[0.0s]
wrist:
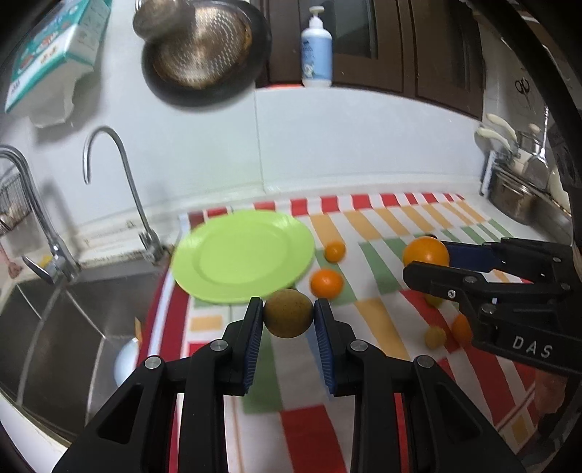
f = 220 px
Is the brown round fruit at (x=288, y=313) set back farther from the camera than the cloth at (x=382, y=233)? nope
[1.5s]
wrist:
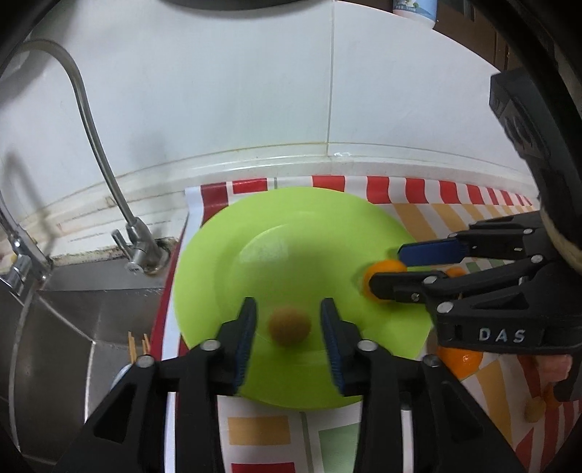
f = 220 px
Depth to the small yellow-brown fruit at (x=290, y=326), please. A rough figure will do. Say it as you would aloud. five inches
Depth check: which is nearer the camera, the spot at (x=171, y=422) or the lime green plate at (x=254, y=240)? the spot at (x=171, y=422)
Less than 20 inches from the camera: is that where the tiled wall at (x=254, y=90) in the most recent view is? yep
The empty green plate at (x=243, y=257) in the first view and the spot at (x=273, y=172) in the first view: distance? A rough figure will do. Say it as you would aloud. seven inches
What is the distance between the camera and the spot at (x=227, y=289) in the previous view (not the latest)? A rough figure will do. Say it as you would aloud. eleven inches
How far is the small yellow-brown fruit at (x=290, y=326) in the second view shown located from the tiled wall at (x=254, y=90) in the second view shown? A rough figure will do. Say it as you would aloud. nine inches
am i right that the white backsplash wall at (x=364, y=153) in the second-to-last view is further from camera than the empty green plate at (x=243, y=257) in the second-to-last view yep
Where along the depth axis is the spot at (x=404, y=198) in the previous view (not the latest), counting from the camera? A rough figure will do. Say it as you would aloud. nineteen inches
